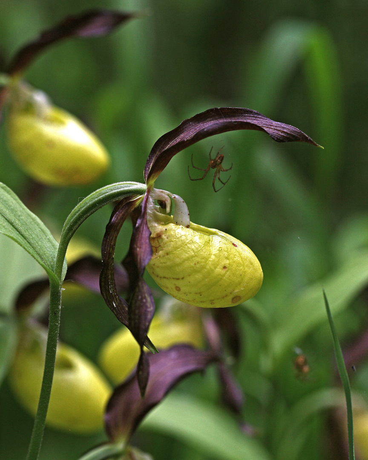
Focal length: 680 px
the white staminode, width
0.6 cm
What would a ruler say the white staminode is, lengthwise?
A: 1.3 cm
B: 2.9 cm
A
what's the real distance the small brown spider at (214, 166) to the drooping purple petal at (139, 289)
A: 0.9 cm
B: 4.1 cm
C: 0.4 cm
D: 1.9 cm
B
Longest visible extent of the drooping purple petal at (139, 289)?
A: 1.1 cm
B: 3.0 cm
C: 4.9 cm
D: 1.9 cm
C
